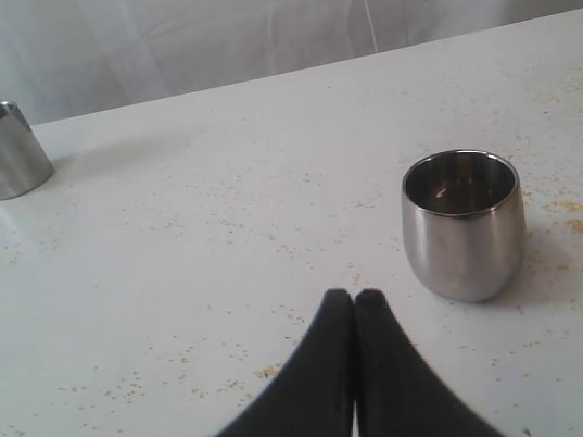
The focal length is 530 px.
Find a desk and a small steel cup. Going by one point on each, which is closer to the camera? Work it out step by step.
Desk: pixel (162, 275), depth ≈ 39.7 cm
Small steel cup: pixel (465, 226), depth ≈ 28.2 cm
Compare the depths: 28.2 < 39.7
Closer: small steel cup
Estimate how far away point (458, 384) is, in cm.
27.7
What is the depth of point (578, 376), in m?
0.269
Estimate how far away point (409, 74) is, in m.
0.633
